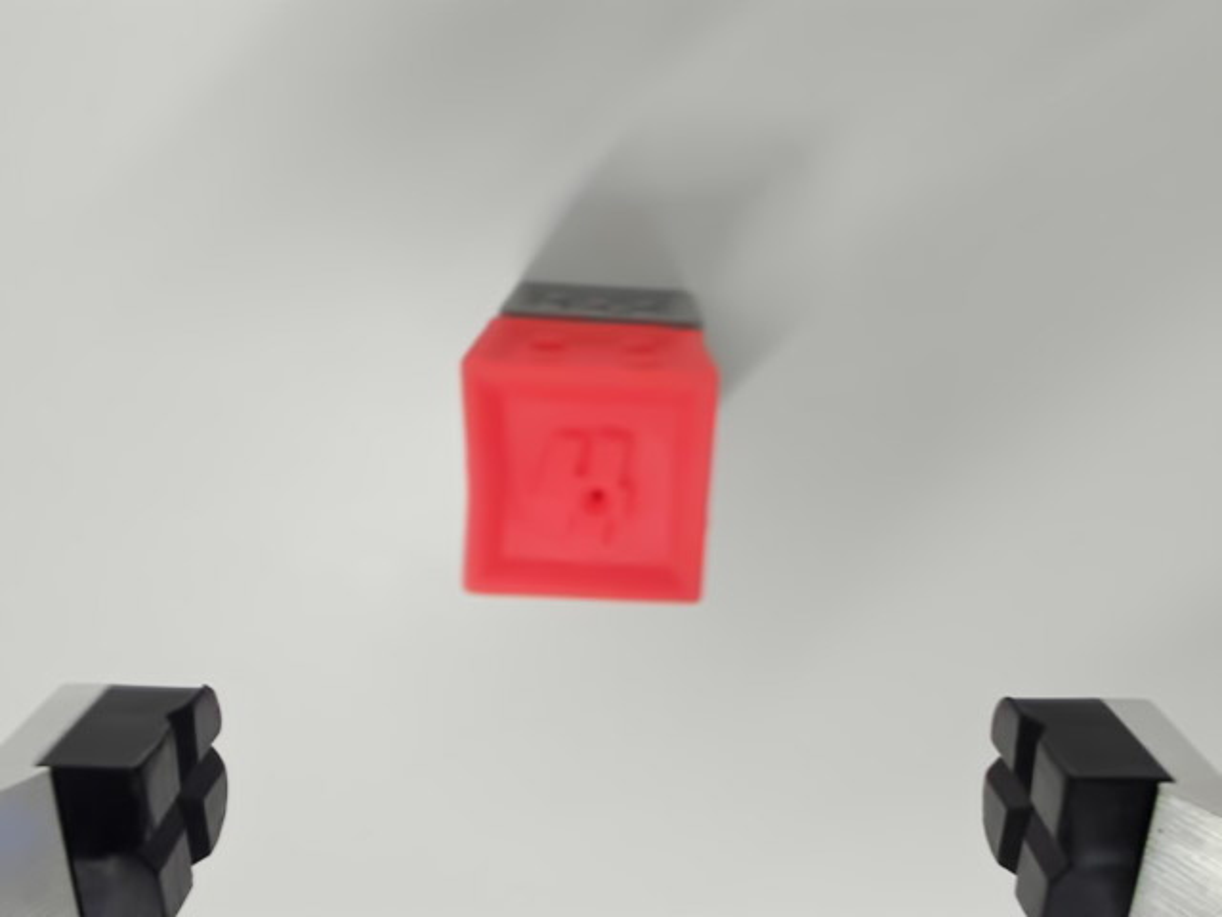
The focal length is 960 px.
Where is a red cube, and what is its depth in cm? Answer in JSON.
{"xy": [592, 402], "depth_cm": 20.3}
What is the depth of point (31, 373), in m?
0.30
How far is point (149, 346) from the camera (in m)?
0.30
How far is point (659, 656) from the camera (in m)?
0.34
